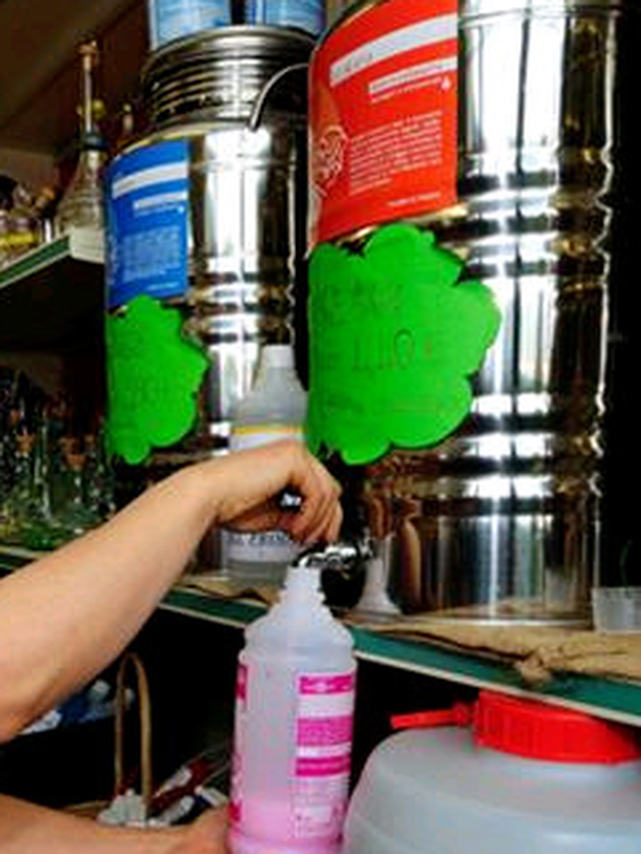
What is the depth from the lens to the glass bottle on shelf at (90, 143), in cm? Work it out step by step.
Edge pixels: (84, 42), (80, 236)
Actual size parallel to the image plane ≈ 32.5 cm
Size in pixels = sqrt((84 - 80)^2 + (236 - 42)^2) = 194 px
Focal length ≈ 1060 px
Distance = focal length * actual size / size in pixels = 1060 * 32.5 / 194 = 177.6 cm
